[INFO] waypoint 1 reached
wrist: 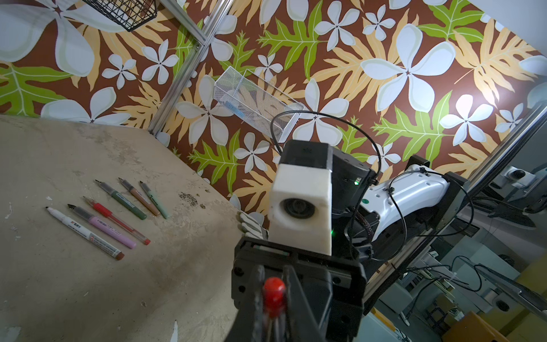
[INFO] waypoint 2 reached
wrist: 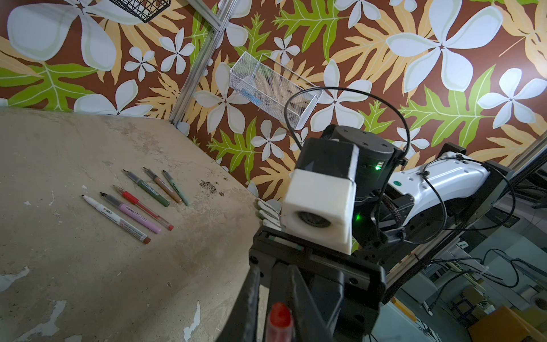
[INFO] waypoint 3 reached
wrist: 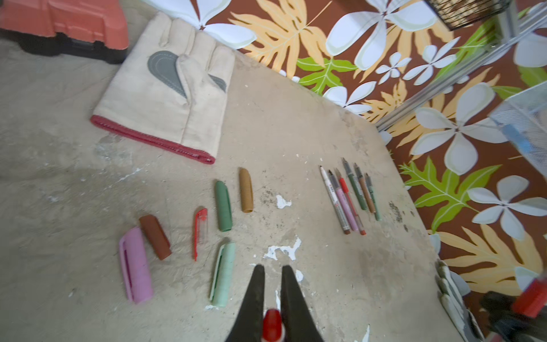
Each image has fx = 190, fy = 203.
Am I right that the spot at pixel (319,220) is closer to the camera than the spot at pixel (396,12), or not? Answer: yes
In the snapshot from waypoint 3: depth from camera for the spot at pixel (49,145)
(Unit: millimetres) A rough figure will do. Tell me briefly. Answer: Estimated at 171 millimetres.
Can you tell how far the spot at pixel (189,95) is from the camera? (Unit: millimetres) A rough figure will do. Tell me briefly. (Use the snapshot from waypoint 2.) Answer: Somewhere near 789 millimetres.
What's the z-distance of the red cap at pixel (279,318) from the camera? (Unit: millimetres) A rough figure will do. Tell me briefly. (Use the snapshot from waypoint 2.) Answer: 71 millimetres, roughly.
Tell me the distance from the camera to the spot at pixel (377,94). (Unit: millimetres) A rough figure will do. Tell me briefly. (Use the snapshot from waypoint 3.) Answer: I'd estimate 664 millimetres.
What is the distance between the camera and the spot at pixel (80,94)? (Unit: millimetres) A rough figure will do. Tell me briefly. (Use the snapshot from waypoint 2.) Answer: Around 490 millimetres.
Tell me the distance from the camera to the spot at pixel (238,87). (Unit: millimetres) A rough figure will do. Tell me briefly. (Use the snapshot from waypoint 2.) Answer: I'd say 602 millimetres.
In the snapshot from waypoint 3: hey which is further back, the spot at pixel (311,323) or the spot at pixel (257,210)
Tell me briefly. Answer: The spot at pixel (257,210) is further.
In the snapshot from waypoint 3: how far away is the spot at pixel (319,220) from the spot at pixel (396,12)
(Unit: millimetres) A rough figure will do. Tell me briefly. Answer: 485 millimetres or so.
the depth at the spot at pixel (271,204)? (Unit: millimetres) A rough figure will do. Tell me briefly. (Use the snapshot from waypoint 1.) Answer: About 109 millimetres.
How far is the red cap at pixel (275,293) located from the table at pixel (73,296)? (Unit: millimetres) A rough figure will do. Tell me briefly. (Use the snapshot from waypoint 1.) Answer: Straight line: 313 millimetres.
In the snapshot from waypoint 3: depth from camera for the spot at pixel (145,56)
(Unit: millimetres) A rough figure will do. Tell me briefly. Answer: Looks like 258 millimetres.
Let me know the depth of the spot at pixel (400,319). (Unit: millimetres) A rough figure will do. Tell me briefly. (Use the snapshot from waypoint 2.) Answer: Looks like 650 millimetres.
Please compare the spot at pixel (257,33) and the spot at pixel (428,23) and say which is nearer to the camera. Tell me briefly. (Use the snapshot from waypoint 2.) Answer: That's the spot at pixel (428,23).
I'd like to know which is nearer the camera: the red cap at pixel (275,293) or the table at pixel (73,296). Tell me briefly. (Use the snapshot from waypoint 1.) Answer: The red cap, it seems.
